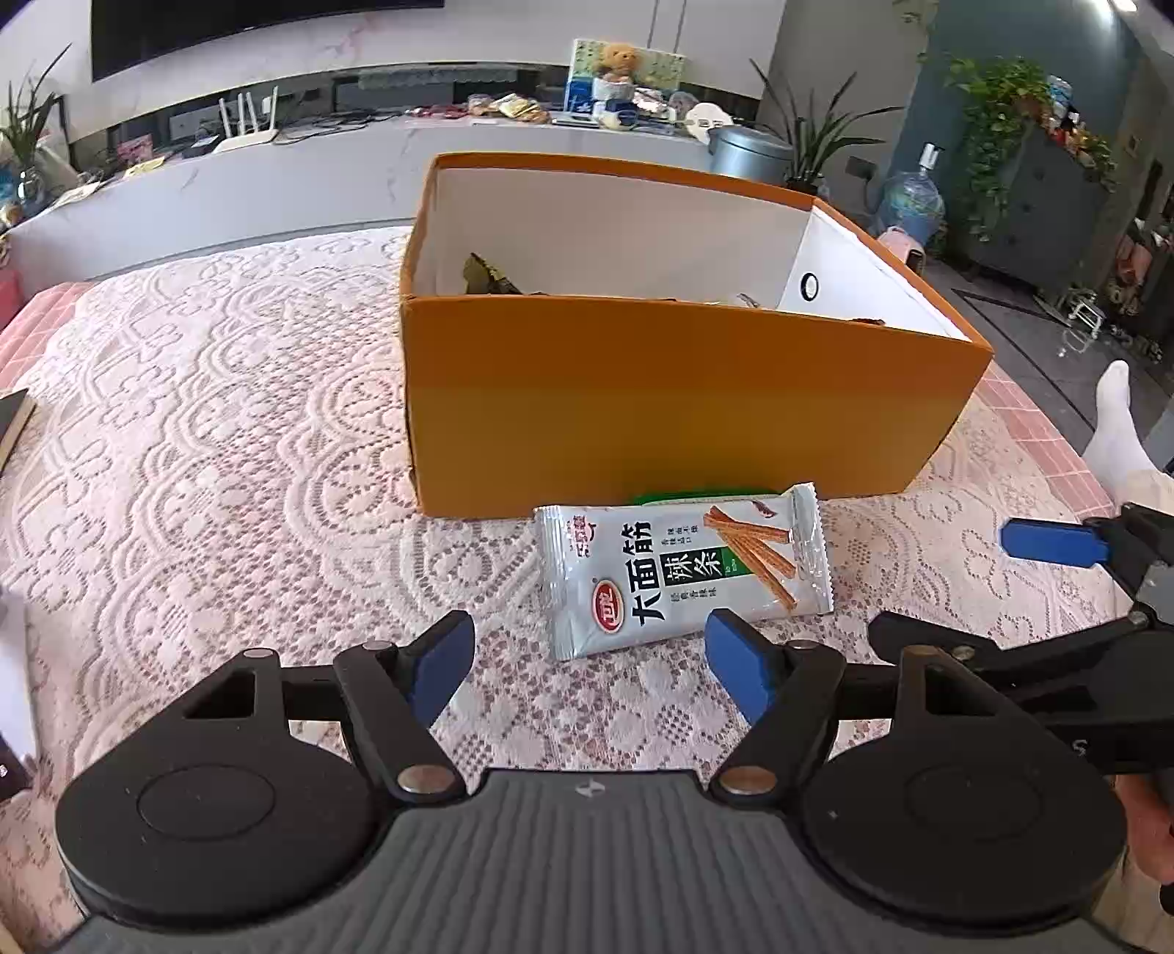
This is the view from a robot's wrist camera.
[request] Is the white spicy-strip snack packet more than 4.5 inches wide? Yes or no?
[reply] No
[request] Say whether the orange box at pixel (x=596, y=389) appears up or down from the white spicy-strip snack packet in the image.
[reply] up
